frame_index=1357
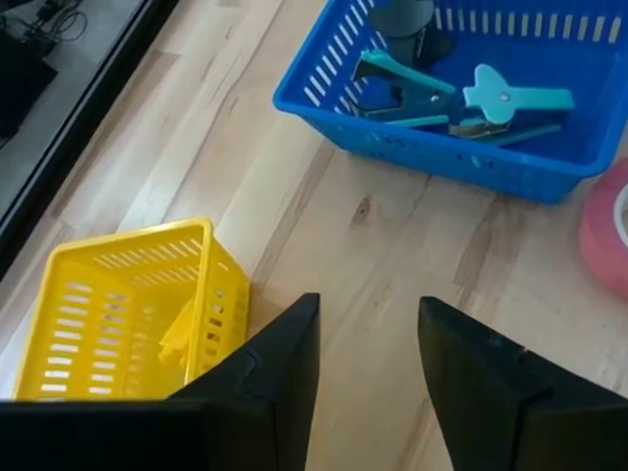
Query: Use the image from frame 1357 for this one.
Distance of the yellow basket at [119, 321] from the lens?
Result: 27.1 centimeters
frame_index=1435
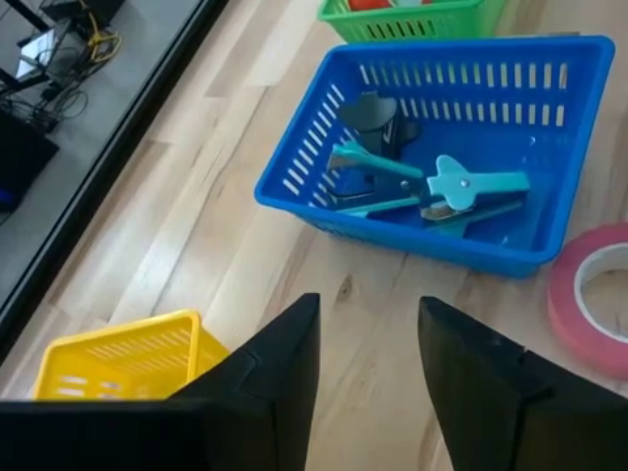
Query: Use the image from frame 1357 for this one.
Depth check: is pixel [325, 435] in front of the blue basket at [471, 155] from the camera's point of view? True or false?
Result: False
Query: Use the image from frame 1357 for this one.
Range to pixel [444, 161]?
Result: 19.5 centimeters
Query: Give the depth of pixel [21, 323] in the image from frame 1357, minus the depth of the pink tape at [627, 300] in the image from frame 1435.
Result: 14.5 centimeters
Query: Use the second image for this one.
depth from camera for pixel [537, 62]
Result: 20.9 centimeters
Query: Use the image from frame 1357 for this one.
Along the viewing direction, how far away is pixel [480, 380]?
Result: 6.9 centimeters
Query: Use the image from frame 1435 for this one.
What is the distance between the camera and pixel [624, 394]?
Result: 17.0 centimeters
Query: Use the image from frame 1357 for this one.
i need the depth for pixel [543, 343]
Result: 17.9 centimeters
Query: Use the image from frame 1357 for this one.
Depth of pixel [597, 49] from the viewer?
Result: 21.3 centimeters
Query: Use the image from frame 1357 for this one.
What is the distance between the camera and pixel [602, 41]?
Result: 21.0 centimeters
